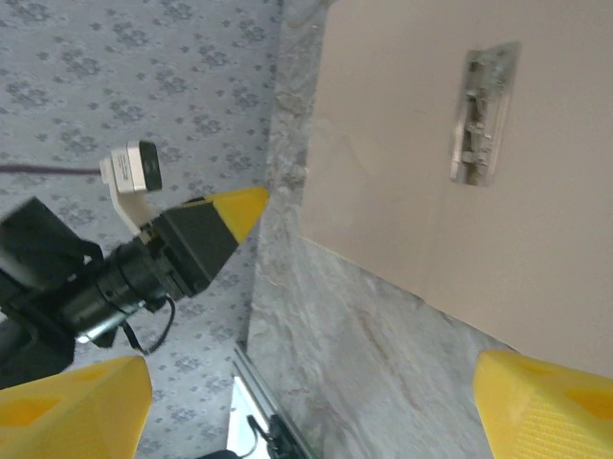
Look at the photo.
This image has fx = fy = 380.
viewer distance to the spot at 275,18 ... 26.6 inches
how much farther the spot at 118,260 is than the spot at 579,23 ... 3.2 inches
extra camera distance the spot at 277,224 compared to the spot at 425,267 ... 11.1 inches
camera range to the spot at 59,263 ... 11.4 inches
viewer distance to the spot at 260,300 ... 26.1 inches
